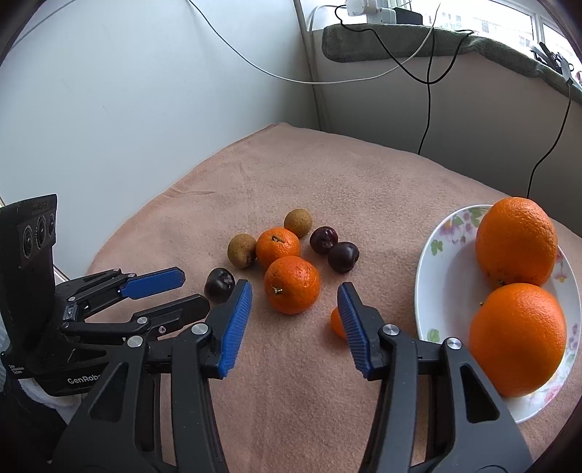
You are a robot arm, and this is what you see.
Of point (285,175) and the floral plate at (441,254), the camera is closer to the floral plate at (441,254).
Seen from the camera, point (206,130) lies at a depth of 324 mm.
Out of point (298,45) and point (177,278), closest to the camera is point (177,278).
